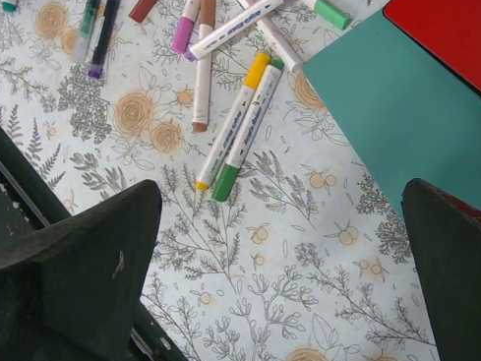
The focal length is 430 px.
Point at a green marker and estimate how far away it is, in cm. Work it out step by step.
Location: (271, 75)
Edge pixels: (218, 200), (279, 59)
Span in the image = √((279 − 218)² + (200 − 59)²) = 154 px
True span ≈ 12.4 cm
Depth = focal length × true span ÷ span in the image = 430 × 12.4 ÷ 154 = 34.6 cm
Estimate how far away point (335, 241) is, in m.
0.32
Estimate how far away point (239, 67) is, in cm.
36.1
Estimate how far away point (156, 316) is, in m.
0.35
